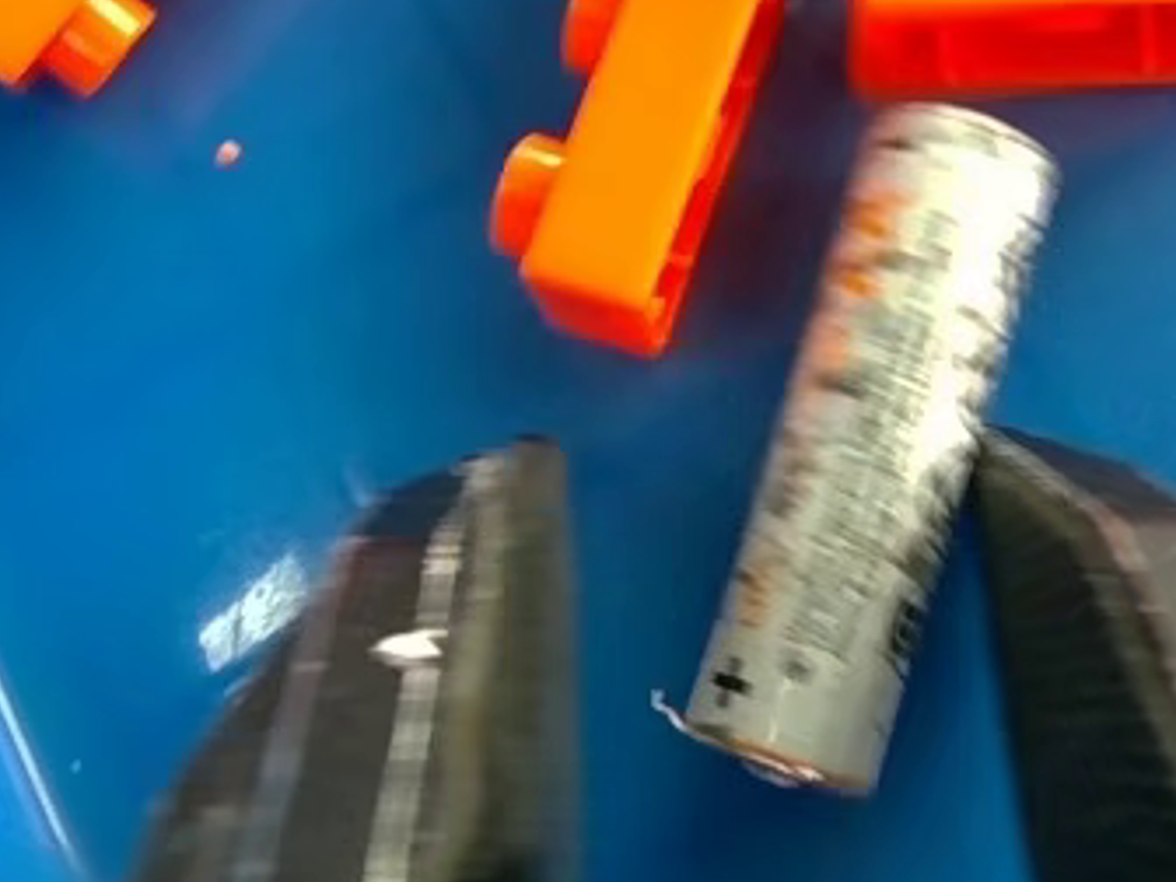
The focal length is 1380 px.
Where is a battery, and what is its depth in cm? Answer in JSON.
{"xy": [946, 208], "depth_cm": 9.9}
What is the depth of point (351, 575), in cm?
7.5
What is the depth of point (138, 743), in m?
0.109
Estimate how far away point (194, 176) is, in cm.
12.0
